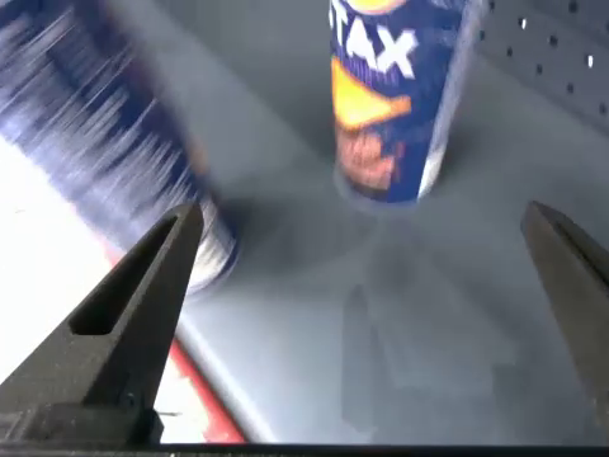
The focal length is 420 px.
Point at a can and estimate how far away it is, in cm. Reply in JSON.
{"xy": [34, 69], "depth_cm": 11.0}
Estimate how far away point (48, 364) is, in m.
0.07
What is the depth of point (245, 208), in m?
0.26
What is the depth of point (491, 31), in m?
0.29
